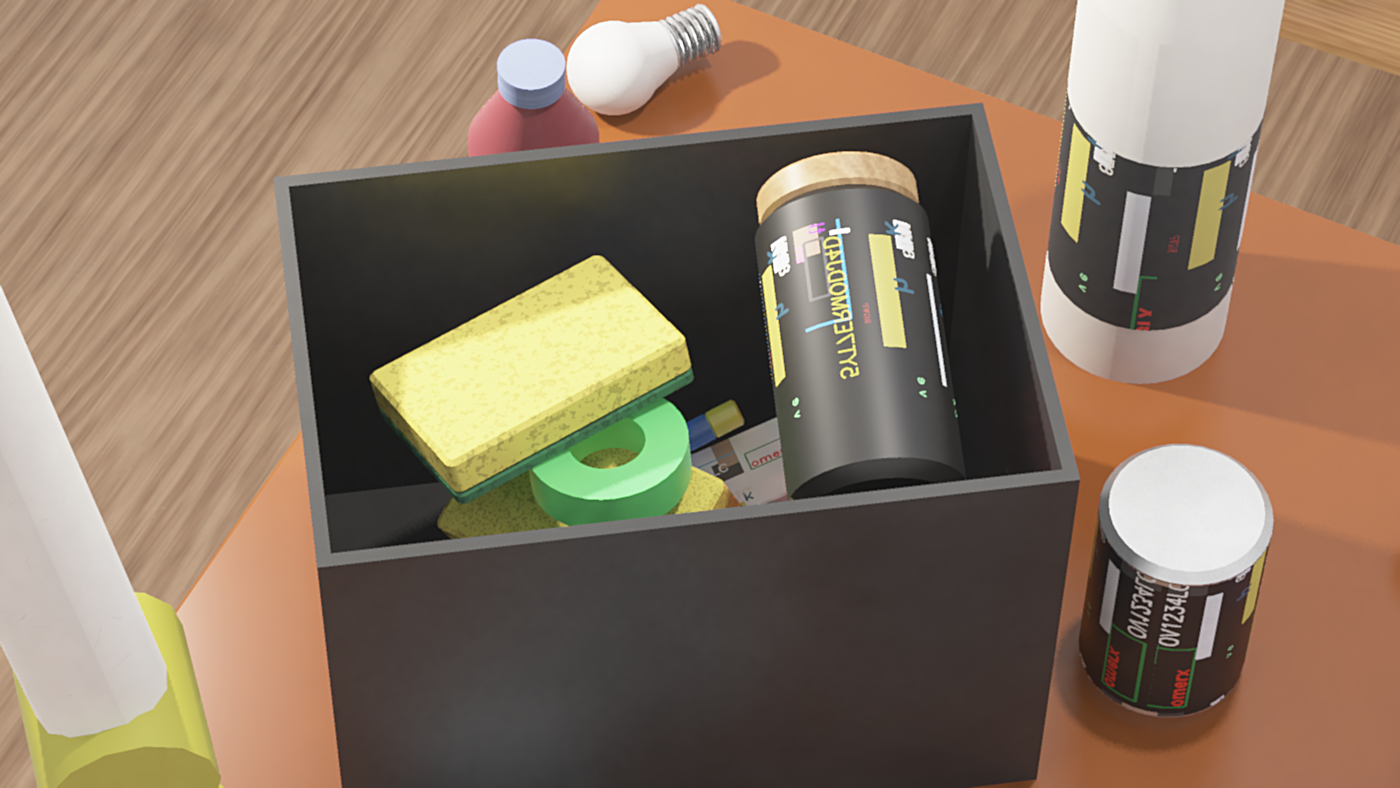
**Question:** how far the sponge located at (531, 378) from the can located at (1174, 579)
**Answer:** 0.28 m

**Question:** In terms of distance to the camera, which is greater: the bulb located at (637, 58) or the can located at (1174, 579)?
**Answer:** the bulb

**Question:** Estimate how far from the lens the sponge located at (531, 378) is.
**Answer:** 1.65 m

